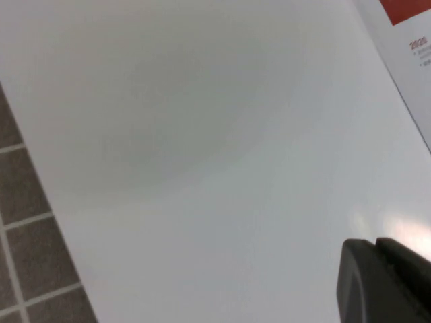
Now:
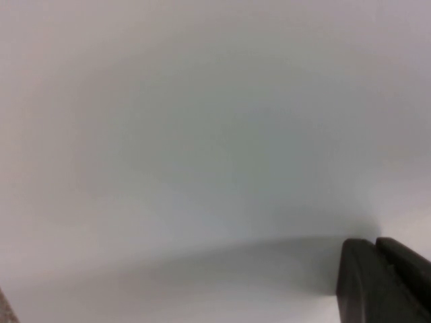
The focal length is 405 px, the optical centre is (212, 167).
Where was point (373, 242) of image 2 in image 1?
on the gripper
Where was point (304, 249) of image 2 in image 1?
[231, 245]
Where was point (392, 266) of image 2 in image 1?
on the gripper
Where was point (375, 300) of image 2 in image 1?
on the gripper
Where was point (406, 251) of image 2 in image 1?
on the gripper
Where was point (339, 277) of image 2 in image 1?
on the gripper
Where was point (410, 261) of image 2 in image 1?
on the gripper
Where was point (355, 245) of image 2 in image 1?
on the gripper
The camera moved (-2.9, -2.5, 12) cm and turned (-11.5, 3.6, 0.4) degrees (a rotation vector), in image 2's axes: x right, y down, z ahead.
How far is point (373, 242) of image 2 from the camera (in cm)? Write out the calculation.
Same point in image 1: it moves with the camera, so can't triangulate
Depth ≈ 11.4 cm
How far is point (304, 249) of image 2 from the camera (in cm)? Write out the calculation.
Same point in image 1: (231, 245)
Lens distortion: small
With the camera's turn undone = (231, 245) rotated by (11.5, -3.6, -0.4) degrees = (206, 163)
Disparity in x = 206 − 304 = -98 px
Pixels from centre = 206 − 212 = -6 px
Depth = (focal length × move right − pixels from centre × move ahead) ÷ disparity = (405 × (-2.9) − (-6) × 12) ÷ (-98) = (-1174.5 − (-72)) ÷ (-98) = -1102.5 ÷ (-98) = 11.2 cm
